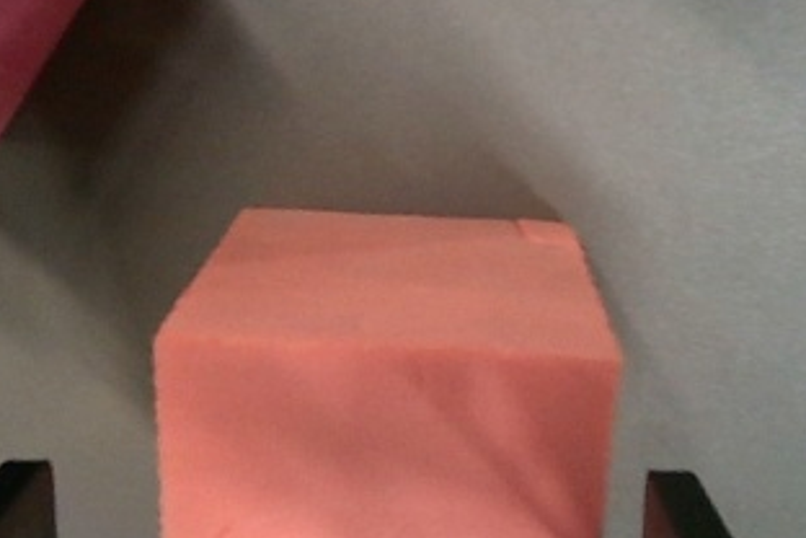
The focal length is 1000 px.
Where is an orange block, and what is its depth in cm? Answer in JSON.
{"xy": [391, 389], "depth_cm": 13.2}
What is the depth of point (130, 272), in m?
0.195
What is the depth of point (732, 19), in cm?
17.7
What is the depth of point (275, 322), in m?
0.137
